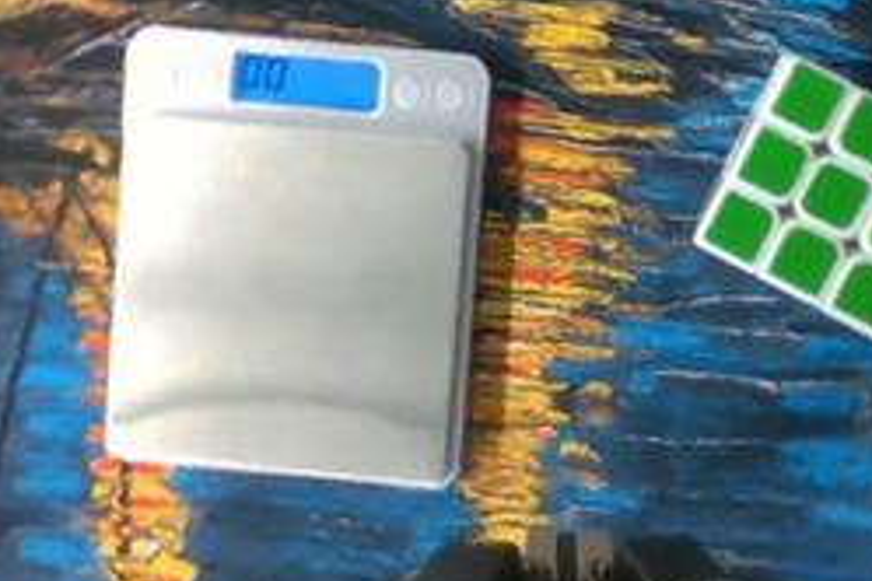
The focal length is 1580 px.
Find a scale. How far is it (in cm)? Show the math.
Pixel: (299, 169)
Endpoints: (277, 471), (310, 42)
Size in the image = sqrt((310 - 277)^2 + (471 - 42)^2) = 430 px
Actual size ≈ 12.4 cm
Distance = focal length * actual size / size in the image = 1580 * 12.4 / 430 = 45.6 cm
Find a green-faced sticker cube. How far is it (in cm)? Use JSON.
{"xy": [845, 176], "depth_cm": 39.8}
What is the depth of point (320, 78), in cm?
45.3
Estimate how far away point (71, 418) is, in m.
0.477
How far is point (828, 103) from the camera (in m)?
0.397
